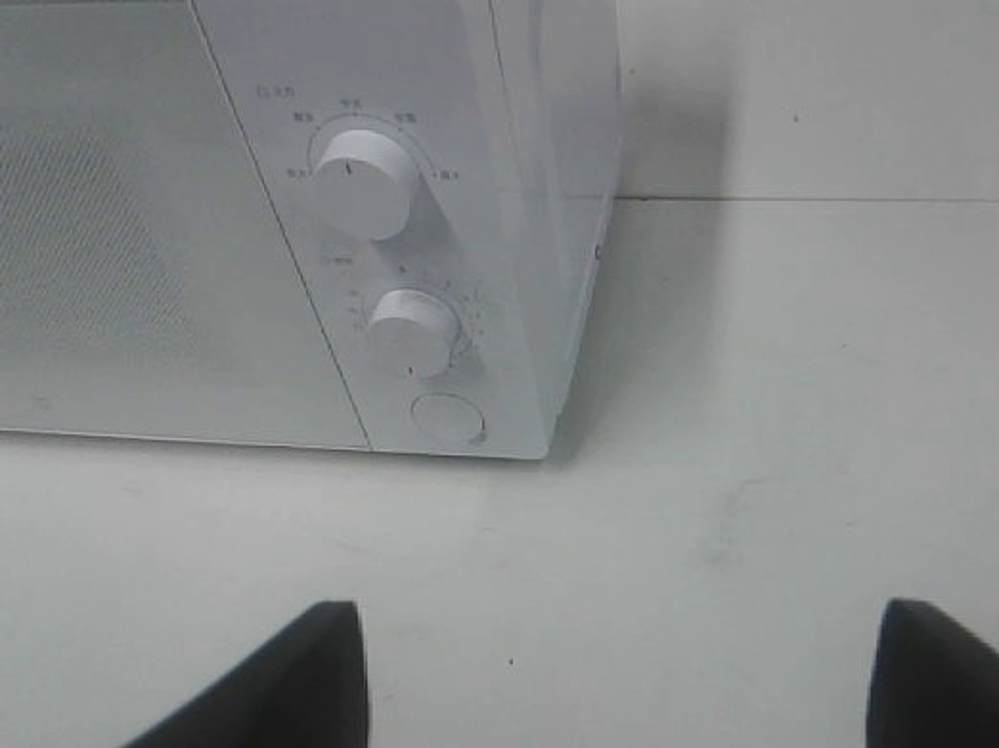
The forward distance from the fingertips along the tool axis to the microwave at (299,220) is 11.2 in.
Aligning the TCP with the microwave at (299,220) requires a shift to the left.
